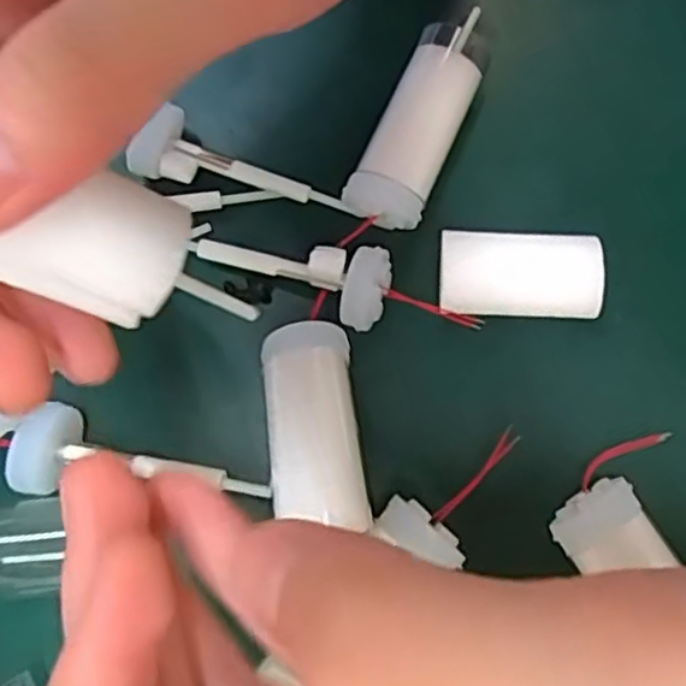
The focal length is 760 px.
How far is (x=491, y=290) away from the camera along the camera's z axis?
186mm

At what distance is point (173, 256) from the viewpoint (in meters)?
0.119

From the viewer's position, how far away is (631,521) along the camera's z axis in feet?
0.566

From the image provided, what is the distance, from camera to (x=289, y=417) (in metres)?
0.179

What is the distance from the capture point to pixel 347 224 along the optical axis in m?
0.208

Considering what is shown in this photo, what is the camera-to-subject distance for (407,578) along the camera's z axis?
94mm

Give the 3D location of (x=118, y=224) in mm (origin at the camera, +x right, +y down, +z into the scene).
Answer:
(-33, -18, 116)

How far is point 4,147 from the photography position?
3.71 inches

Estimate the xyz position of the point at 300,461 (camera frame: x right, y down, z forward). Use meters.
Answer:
(-0.009, 0.024, 0.177)

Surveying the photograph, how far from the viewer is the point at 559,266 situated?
18.4 centimetres

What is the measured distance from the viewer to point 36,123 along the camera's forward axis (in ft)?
0.309

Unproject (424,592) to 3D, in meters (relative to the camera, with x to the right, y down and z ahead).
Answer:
(0.010, 0.027, 0.092)
